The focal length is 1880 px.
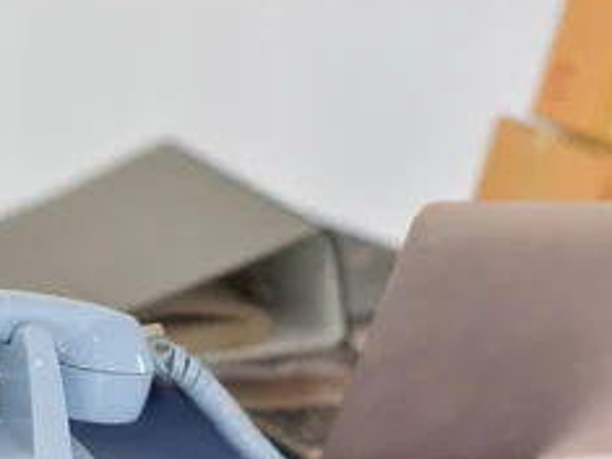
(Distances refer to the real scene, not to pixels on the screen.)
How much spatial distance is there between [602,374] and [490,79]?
5.97 ft

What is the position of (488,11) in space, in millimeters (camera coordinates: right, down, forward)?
(269, -322, 2841)

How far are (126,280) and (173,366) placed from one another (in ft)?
0.86

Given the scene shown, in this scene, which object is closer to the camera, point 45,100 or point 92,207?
point 92,207

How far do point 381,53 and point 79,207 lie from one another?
1.48 m

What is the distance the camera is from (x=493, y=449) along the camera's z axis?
108 centimetres

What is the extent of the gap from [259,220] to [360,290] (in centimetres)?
15

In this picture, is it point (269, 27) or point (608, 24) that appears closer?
point (608, 24)

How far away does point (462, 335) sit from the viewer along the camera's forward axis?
3.28 ft

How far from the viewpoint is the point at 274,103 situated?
2735 mm

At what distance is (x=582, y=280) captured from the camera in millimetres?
1018

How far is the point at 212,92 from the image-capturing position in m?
2.69

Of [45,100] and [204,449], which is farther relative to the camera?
[45,100]

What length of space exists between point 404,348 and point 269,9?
175cm

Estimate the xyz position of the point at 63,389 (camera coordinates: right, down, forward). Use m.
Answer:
(-0.12, 0.08, 0.89)

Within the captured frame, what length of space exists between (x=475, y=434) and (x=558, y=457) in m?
0.07

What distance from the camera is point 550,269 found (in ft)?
3.28

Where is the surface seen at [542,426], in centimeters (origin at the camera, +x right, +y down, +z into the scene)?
(13, 11, 108)

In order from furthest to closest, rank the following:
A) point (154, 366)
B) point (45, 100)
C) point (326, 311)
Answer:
point (45, 100)
point (326, 311)
point (154, 366)

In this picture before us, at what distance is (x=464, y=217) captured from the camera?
0.95 metres

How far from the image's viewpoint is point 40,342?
2.91ft

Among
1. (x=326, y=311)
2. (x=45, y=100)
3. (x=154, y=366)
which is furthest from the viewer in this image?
(x=45, y=100)

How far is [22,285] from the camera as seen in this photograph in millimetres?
1213
